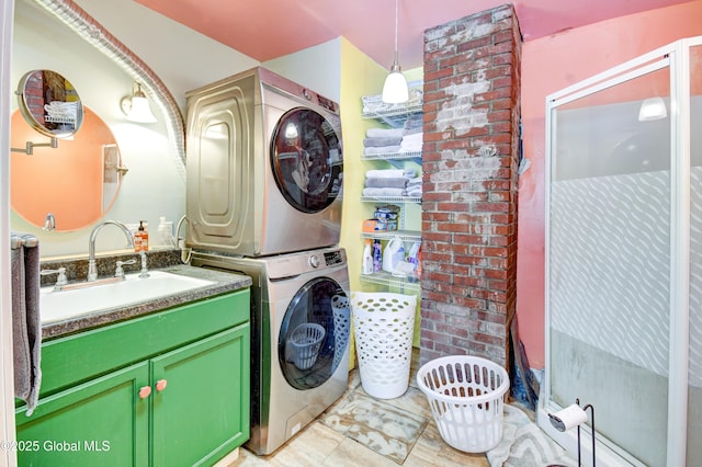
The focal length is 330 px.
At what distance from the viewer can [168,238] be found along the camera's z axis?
1979 mm

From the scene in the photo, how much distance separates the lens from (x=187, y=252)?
2010 mm

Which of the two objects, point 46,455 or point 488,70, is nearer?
point 46,455

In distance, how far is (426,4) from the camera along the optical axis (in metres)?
1.90

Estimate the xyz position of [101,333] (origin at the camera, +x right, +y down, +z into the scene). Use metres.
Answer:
(-0.83, 0.33, 1.09)

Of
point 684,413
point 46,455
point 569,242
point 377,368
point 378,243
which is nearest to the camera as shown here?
point 46,455

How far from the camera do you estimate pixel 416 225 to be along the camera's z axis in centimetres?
276

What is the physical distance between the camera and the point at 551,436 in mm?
1772

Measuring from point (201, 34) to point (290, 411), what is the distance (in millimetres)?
2410

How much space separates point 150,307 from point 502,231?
1.83 metres

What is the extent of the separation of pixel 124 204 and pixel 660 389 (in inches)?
107

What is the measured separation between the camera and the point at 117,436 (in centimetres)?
114

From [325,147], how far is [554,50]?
1701 mm

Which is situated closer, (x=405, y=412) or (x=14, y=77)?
(x=14, y=77)

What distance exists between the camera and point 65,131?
1569mm

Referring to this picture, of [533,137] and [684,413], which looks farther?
[533,137]

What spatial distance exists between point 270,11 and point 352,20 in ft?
1.64

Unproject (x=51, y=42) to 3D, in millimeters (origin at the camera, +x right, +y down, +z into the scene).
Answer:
(-1409, -899, 1541)

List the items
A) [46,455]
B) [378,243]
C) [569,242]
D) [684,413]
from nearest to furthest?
[46,455]
[684,413]
[569,242]
[378,243]

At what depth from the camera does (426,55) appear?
2207 millimetres

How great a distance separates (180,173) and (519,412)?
2.54m

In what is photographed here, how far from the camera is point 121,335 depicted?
1.14 meters

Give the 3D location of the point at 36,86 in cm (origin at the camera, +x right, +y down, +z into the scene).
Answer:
(-141, -66, 148)
